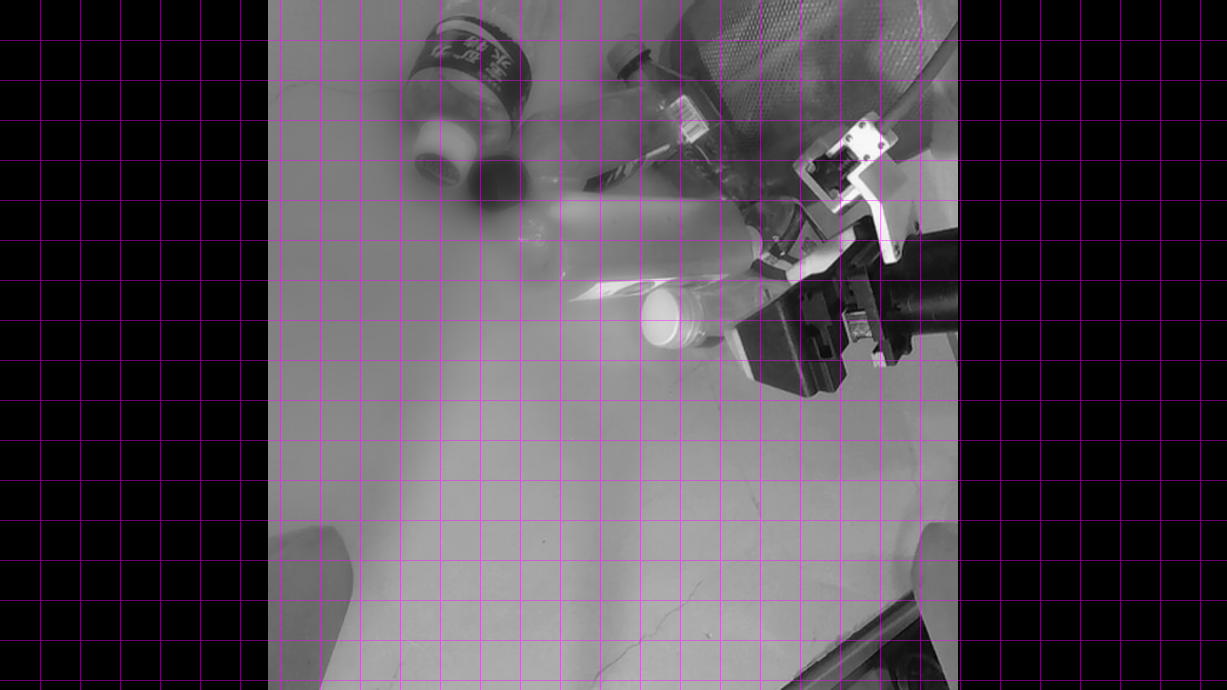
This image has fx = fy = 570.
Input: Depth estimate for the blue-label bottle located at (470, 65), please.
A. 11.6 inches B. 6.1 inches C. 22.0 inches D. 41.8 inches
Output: A
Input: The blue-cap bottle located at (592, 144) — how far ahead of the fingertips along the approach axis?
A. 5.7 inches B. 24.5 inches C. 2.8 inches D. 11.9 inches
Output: D
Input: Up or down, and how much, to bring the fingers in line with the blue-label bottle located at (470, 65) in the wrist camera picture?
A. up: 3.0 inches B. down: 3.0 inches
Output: A
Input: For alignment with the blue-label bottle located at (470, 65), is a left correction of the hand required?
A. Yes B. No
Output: A
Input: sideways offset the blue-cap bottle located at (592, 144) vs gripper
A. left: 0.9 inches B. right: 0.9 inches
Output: A
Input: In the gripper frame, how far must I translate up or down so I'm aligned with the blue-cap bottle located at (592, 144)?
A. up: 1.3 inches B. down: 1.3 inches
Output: A
